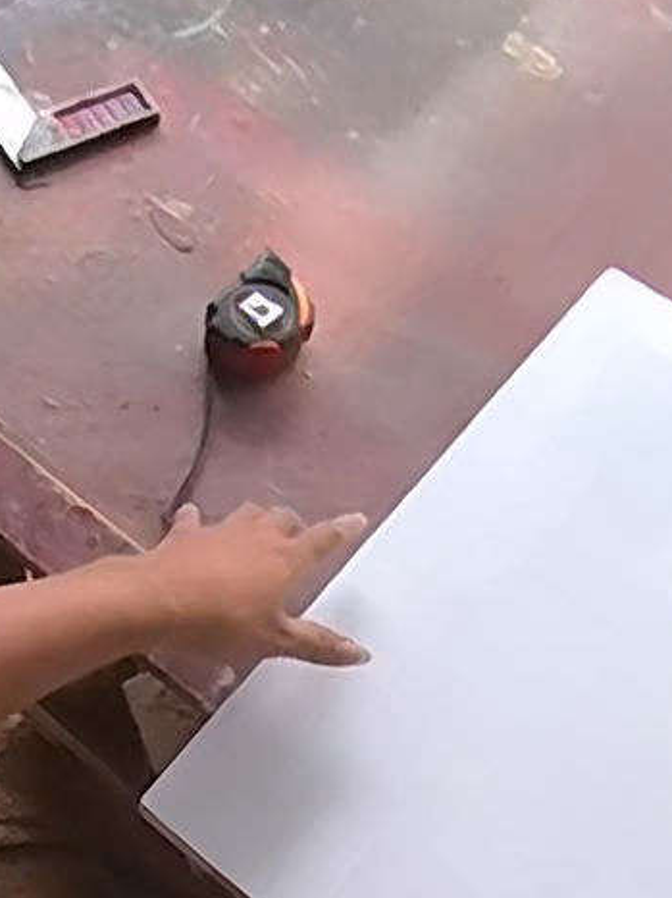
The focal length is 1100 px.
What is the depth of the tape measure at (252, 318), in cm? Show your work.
Endpoints: (210, 370), (301, 283)
Real size: about 8.7 cm
Size in the image = sqrt((301 - 210)^2 + (370 - 283)^2) = 126 px
Distance = focal length * real size / size in the image = 1100 * 8.7 / 126 = 76.0 cm
